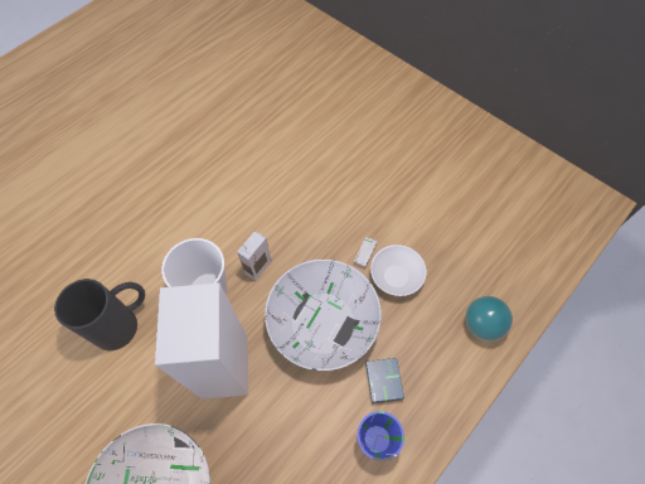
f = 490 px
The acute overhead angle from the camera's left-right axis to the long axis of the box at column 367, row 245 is 64°.
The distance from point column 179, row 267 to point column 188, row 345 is 242 mm.
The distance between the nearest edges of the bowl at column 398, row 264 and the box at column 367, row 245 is 14 mm.
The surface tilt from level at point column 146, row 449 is 33°.
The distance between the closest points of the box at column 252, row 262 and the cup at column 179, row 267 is 22 mm.
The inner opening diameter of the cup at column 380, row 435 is 55 mm.
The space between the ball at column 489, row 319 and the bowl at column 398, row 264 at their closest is 75 mm.
